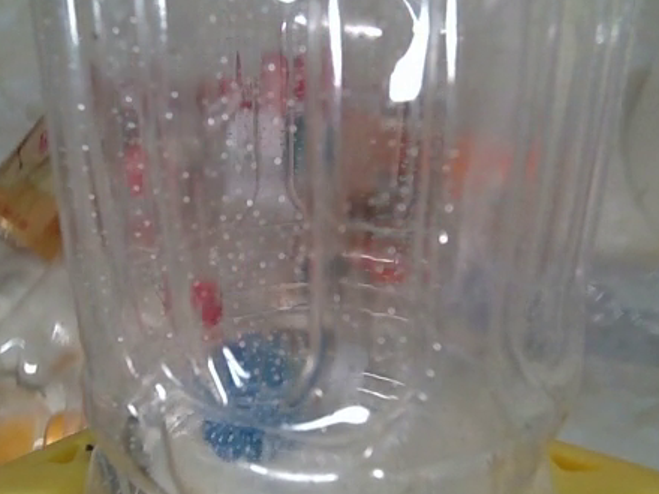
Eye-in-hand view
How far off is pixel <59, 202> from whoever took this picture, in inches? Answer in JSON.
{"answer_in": 15.0}

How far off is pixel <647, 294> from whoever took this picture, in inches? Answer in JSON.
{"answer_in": 14.3}

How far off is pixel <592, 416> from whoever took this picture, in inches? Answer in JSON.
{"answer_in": 13.4}

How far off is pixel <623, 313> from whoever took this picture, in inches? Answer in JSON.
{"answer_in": 14.1}

